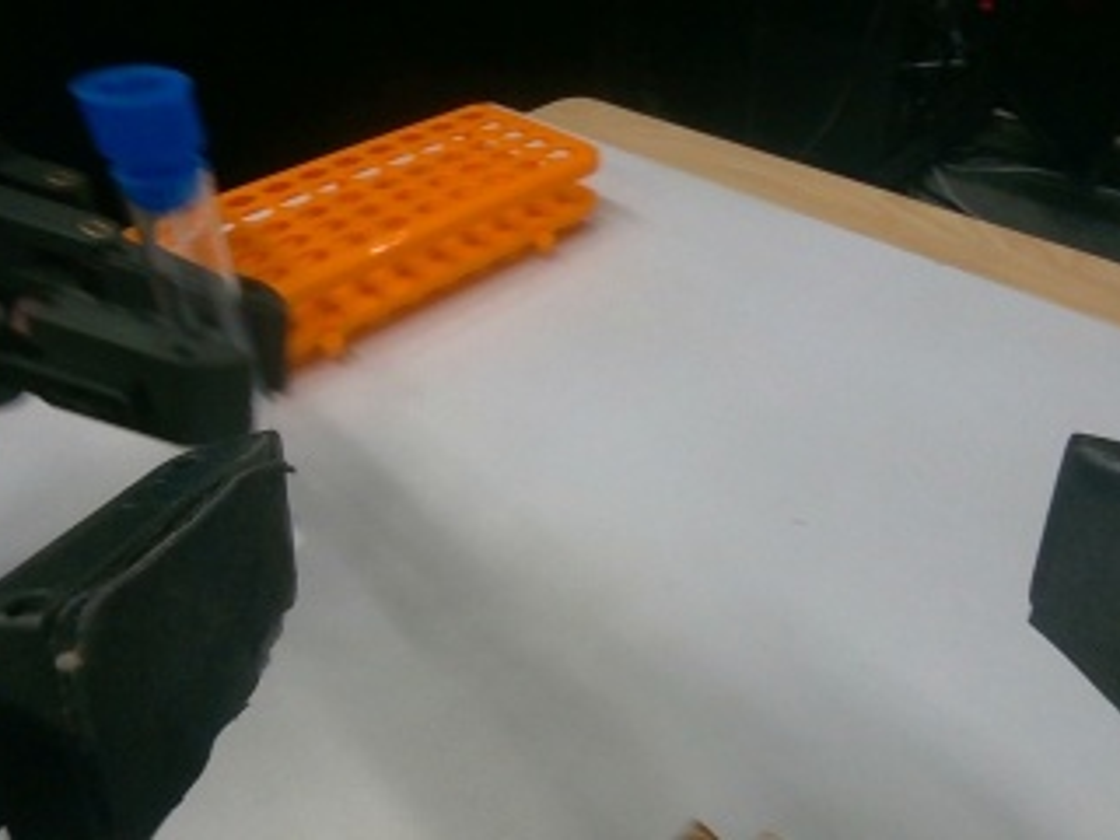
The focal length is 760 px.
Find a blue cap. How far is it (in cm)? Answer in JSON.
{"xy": [138, 106], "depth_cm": 11.6}
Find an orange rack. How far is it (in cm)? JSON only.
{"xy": [379, 222], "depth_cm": 38.9}
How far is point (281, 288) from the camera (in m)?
0.35
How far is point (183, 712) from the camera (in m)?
0.07
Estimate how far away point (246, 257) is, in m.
0.37
